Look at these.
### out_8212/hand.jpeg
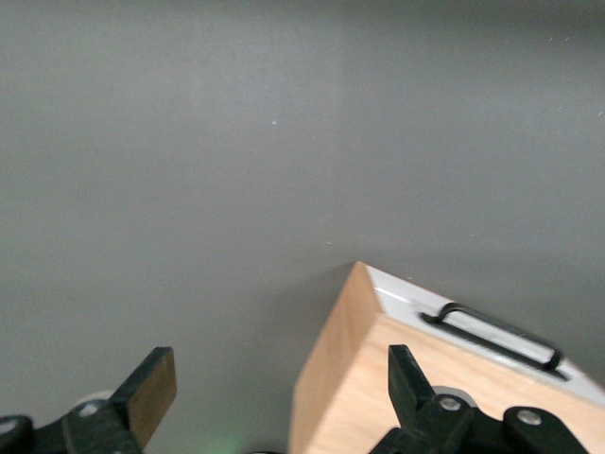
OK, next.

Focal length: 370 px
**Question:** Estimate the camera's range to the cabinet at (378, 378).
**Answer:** About 16.0 inches.

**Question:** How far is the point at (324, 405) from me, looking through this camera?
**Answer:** It's roughly 17.3 inches from the lens.

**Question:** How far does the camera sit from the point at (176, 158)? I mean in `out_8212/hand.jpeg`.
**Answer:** Estimated at 22.5 inches.

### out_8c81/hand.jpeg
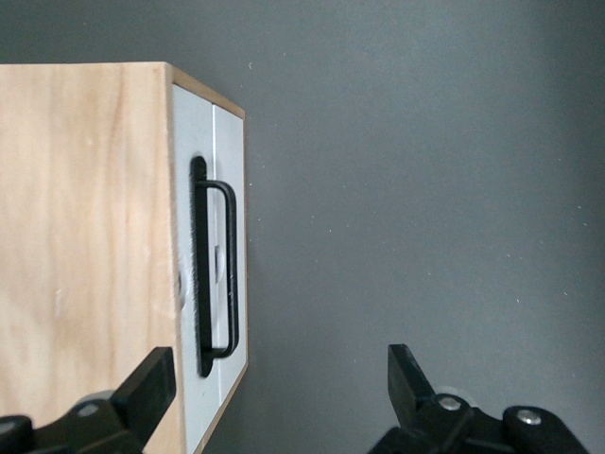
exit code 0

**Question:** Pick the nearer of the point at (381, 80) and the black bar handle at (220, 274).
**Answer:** The black bar handle at (220, 274) sits closer.

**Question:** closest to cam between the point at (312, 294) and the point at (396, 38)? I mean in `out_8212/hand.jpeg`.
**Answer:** The point at (396, 38) is nearer.

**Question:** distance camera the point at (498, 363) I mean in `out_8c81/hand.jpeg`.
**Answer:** Depth: 18.9 inches.

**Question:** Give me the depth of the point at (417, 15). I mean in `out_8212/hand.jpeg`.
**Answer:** Maybe 20.5 inches.

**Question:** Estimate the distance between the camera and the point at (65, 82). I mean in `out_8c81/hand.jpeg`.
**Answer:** I'd estimate 10.6 inches.

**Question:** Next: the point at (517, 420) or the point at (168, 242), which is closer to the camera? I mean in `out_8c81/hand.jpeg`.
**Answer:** The point at (517, 420) is nearer the lens.

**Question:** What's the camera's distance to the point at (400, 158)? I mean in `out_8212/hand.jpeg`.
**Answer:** I'd estimate 22.2 inches.

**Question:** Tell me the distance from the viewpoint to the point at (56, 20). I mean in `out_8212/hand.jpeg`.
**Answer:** Roughly 21.0 inches from the viewpoint.

